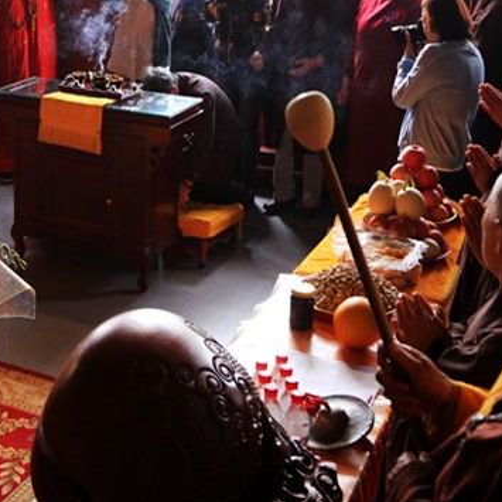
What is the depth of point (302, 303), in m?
3.301
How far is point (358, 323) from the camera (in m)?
3.119
